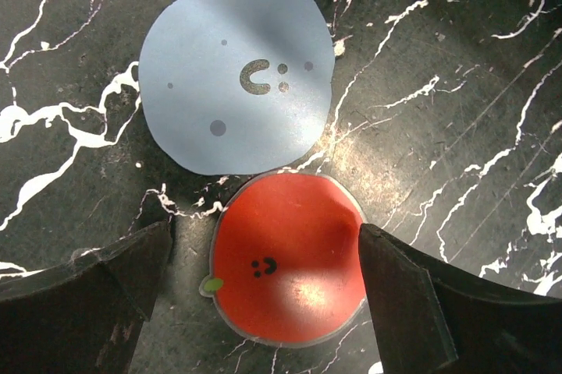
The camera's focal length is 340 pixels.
<question>to line up with the orange coaster located at column 284, row 282, should the gripper go left or right?</question>
<answer>right</answer>
<question>So, are my fingers currently left of the blue-grey coaster located at column 236, row 65? Answer yes or no.</question>
<answer>no</answer>
<question>Please state whether the blue-grey coaster located at column 236, row 65 is down or up from the orange coaster located at column 284, row 282 in the image frame.</question>
<answer>up</answer>
